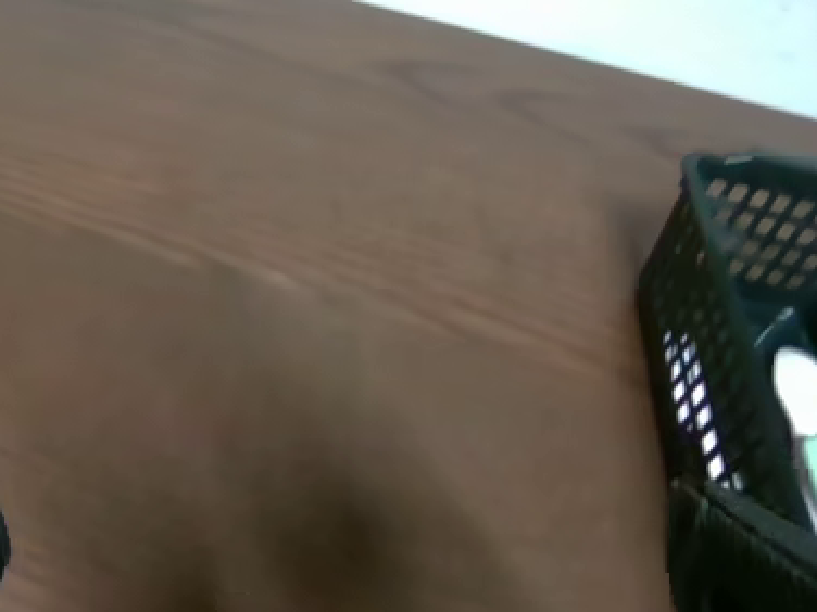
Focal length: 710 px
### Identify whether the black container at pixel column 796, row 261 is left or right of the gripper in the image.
Right

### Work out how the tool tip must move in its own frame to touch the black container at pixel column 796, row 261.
Right by 26.3 cm, down by 9.5 cm, forward by 28.2 cm

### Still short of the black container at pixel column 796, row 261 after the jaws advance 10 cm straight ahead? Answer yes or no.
Yes

